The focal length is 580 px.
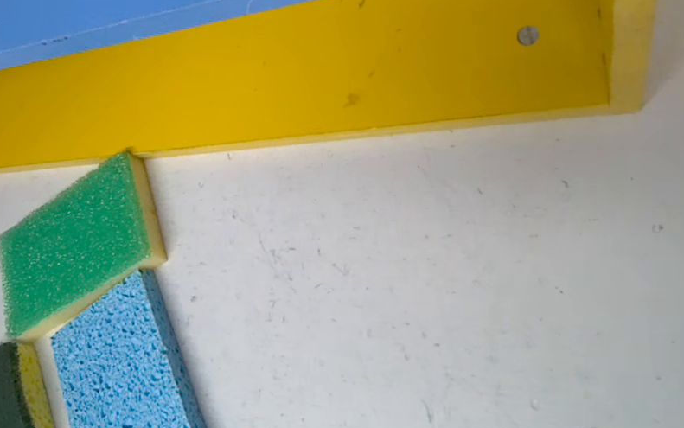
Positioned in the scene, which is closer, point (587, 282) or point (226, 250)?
point (587, 282)

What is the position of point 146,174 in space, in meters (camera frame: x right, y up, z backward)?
(-0.126, 0.025, -0.364)

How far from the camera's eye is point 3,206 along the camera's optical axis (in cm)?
41.3

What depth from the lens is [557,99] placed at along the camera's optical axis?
265 mm

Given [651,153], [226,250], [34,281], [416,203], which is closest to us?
[651,153]

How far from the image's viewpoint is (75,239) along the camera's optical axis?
35.2 cm

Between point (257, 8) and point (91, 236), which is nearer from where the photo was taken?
point (257, 8)

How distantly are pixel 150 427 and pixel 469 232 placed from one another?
0.623 ft

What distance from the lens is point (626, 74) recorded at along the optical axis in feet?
0.741

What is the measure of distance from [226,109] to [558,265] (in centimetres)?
19.1

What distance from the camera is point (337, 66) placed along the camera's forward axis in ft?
1.022

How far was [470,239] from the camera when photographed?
28.1cm

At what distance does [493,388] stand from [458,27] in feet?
0.516

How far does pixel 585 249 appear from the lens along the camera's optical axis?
10.34 inches

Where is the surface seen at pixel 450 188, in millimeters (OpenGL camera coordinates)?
(51, 13, -289)

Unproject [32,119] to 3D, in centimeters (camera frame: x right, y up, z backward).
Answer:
(-22.6, 6.5, -40.2)

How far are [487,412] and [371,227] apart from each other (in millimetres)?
92

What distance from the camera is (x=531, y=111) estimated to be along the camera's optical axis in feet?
0.882

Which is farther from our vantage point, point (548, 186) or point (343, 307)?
point (343, 307)

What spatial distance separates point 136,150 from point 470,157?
8.10 inches

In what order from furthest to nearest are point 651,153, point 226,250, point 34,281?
1. point 34,281
2. point 226,250
3. point 651,153

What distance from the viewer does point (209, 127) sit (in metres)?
0.338

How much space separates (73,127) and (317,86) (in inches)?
7.32
